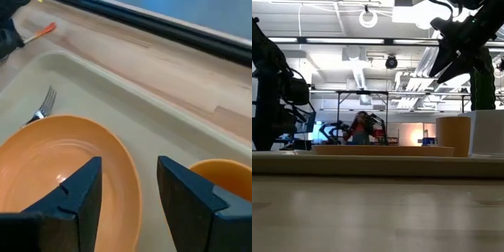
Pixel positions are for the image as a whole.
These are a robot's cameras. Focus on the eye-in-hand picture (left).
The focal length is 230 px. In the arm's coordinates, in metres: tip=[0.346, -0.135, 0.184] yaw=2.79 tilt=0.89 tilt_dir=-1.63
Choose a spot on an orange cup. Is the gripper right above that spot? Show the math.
Orange cup: at (233, 183)
Spot straight below the gripper: (172, 212)
Gap right in the picture ≈ 0.058 m
Gap up in the picture ≈ 0.012 m
Picture right, in the arm's axes = (cos(yaw), sin(yaw)) = (cos(2.79), sin(2.79)) = (-0.939, 0.344)
Picture up, in the arm's axes = (-sin(yaw), cos(yaw)) = (-0.344, -0.939)
Move = gap right × picture right + gap up × picture up = 0.058 × (-0.939, 0.344) + 0.012 × (-0.344, -0.939) = (-0.059, 0.009) m
Goal = tip + move = (0.346, -0.135) + (-0.059, 0.009) = (0.287, -0.126) m
Distance to move = √((-0.059)² + 0.009²) = 0.060 m
Lined up (within 0.02 m)? 0.060 ≥ 0.02, so no
